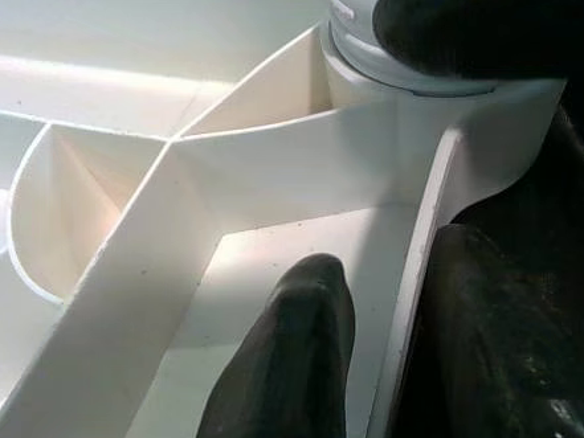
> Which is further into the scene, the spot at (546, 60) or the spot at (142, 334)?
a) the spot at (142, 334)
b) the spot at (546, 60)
a
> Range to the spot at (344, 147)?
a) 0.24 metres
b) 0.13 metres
b
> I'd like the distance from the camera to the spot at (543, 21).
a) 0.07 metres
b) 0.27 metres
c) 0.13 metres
a
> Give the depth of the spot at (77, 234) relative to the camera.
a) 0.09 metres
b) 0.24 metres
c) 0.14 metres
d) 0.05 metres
c
